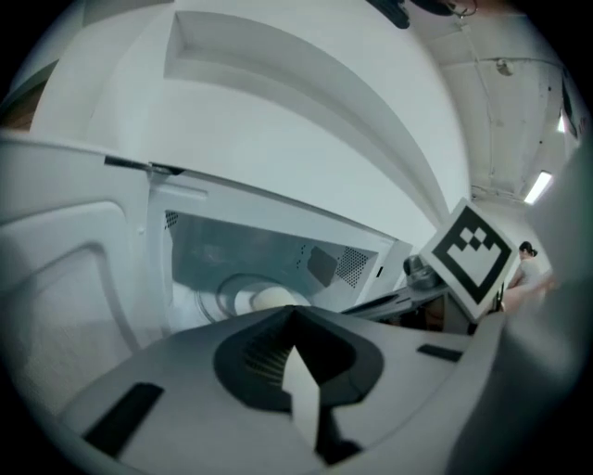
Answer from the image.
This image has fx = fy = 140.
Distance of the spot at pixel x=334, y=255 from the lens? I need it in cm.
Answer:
about 30.8 centimetres
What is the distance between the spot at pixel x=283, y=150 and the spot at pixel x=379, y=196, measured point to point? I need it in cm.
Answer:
about 53.5 centimetres
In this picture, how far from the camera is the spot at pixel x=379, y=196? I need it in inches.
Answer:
about 25.6 inches
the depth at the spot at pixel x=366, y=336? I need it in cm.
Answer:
about 5.7 centimetres
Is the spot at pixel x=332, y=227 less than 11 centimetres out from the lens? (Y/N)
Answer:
N
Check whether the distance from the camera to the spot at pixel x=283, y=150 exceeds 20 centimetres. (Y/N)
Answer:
Y
